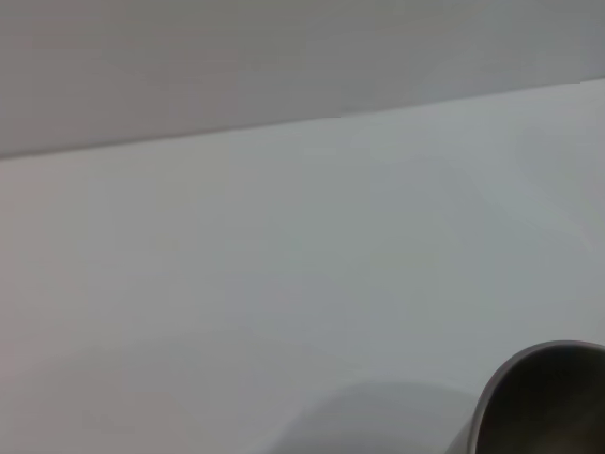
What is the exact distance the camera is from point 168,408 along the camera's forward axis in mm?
356

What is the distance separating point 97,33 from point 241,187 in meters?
0.14

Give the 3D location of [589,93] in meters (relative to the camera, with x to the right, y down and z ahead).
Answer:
(0.294, -0.137, 0.680)

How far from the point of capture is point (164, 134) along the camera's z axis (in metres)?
0.49

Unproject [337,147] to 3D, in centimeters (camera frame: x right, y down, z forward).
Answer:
(2.9, -6.5, 53.5)

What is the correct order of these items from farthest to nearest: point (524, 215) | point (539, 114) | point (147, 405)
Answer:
1. point (539, 114)
2. point (524, 215)
3. point (147, 405)

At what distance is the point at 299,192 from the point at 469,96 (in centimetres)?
23.2

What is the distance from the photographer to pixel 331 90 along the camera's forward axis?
538 mm

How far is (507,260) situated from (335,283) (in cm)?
13.5

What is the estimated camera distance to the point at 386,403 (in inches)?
15.05

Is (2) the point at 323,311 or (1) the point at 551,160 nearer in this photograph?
(2) the point at 323,311

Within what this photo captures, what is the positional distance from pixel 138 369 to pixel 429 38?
0.35 metres

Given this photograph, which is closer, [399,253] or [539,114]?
[399,253]

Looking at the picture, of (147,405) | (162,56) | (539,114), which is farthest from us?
(539,114)

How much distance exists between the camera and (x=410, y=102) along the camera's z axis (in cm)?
59.1

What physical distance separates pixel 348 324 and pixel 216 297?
0.09 meters

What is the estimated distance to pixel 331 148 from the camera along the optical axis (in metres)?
0.53

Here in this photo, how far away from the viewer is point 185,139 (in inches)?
19.69

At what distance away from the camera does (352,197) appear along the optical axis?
19.52 inches

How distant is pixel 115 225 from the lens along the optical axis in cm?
43.0

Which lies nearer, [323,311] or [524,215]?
[323,311]

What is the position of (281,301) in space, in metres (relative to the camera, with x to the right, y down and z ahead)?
(-0.014, 0.048, 0.417)

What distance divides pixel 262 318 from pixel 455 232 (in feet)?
0.56
